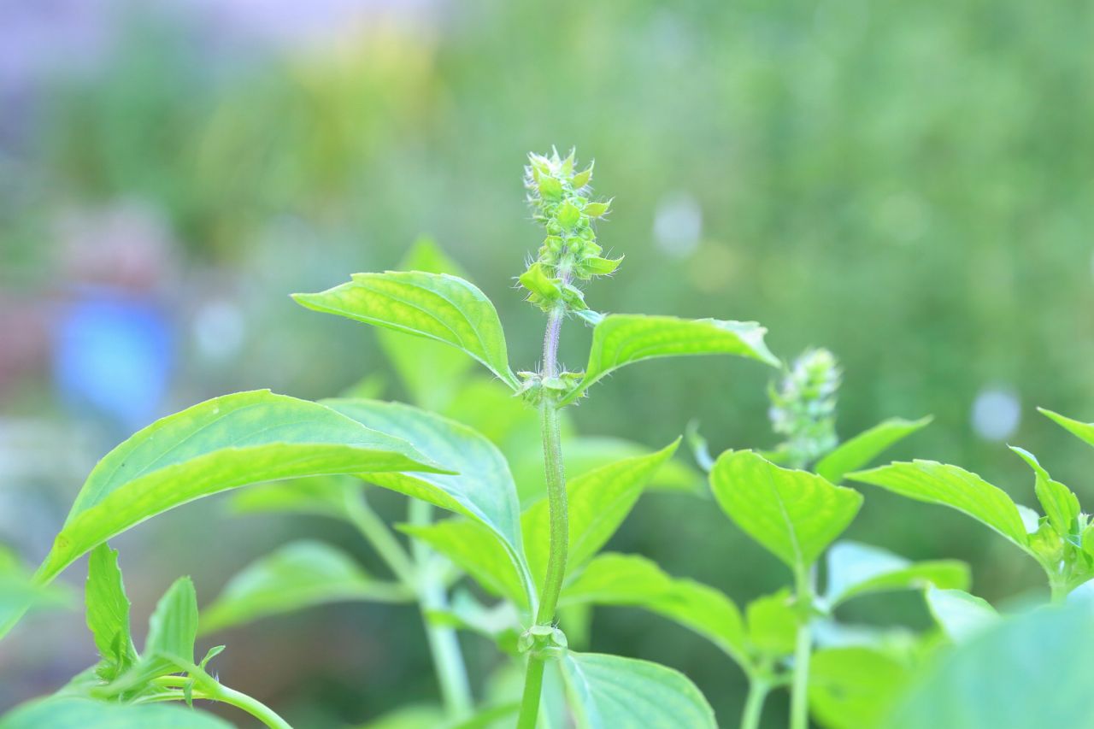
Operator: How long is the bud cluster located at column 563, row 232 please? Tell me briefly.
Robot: That's around 2.6 cm.
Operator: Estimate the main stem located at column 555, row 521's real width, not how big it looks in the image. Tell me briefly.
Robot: It measures about 0.3 cm.
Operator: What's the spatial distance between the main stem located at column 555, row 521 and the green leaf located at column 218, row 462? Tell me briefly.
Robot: About 5.5 cm.
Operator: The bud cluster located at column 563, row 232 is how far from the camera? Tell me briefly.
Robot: Around 26.5 cm.
